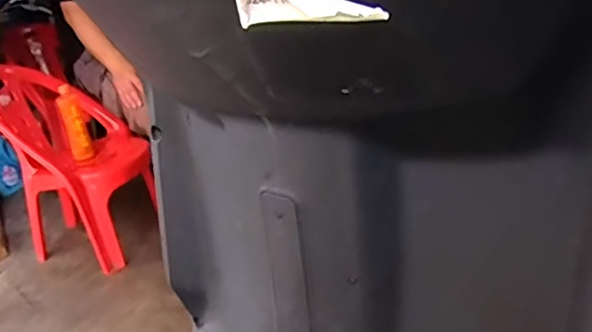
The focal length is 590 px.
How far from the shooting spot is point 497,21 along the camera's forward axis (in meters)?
0.249

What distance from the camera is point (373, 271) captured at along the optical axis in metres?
0.368

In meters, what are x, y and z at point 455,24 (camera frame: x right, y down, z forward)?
(0.067, -0.060, 0.251)

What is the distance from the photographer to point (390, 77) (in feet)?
0.893

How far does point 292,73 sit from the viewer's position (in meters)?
0.291

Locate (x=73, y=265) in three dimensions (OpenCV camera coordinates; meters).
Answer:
(-0.670, 0.299, 1.786)

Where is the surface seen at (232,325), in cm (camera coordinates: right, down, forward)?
(-5.6, 13.9, 51.7)

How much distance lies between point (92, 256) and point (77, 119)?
423 millimetres

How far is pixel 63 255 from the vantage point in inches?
72.89

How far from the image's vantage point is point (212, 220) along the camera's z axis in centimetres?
51.9

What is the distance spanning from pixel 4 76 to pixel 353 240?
177.5 centimetres

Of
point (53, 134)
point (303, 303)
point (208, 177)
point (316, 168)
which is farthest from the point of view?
point (53, 134)

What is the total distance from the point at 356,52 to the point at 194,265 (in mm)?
336

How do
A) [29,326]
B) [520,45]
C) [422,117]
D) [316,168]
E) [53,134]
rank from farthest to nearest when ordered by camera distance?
[53,134], [29,326], [316,168], [422,117], [520,45]

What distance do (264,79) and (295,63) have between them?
0.028 metres

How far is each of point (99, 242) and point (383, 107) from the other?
1567 millimetres

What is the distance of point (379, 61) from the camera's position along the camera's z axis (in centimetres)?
26.6

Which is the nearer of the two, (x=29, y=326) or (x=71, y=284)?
(x=29, y=326)

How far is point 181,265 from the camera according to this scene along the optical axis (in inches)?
21.66

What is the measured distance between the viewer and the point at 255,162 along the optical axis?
1.563 feet

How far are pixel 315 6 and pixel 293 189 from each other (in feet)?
0.463

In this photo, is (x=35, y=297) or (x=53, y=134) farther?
(x=53, y=134)

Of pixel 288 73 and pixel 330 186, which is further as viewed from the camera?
pixel 330 186
